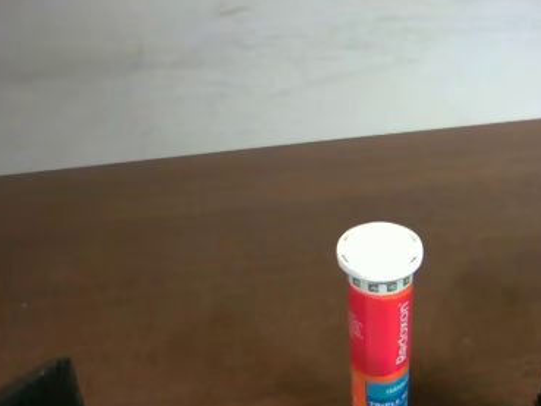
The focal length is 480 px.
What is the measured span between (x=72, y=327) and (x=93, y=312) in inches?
0.73

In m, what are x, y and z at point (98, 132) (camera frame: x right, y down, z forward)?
(-0.215, -0.089, 0.627)

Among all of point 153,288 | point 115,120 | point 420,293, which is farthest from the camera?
point 115,120

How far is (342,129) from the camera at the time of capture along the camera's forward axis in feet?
2.04

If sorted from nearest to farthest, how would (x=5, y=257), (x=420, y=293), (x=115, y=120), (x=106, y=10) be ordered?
1. (x=420, y=293)
2. (x=5, y=257)
3. (x=106, y=10)
4. (x=115, y=120)

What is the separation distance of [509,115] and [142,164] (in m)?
0.49

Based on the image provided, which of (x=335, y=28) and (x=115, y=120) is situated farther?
(x=115, y=120)

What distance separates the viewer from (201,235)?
0.47 meters

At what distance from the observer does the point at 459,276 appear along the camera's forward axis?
366 millimetres

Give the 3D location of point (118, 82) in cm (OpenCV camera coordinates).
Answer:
(-18.2, -14.5, 59.5)

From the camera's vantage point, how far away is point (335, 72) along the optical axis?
0.58 metres

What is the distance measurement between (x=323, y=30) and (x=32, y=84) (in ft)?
1.15

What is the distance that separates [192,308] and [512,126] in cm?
47.1

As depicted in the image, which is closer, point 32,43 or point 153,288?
point 153,288

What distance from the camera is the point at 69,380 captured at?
0.10 m

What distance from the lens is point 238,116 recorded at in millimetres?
615

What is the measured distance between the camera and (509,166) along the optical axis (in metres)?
0.51

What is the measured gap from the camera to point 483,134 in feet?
1.93

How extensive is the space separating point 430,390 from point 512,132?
422 mm

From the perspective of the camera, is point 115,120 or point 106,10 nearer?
point 106,10

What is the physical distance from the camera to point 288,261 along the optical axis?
0.41m

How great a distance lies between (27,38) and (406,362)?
0.56 meters

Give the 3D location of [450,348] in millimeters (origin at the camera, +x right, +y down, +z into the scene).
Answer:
(120, 97, 305)
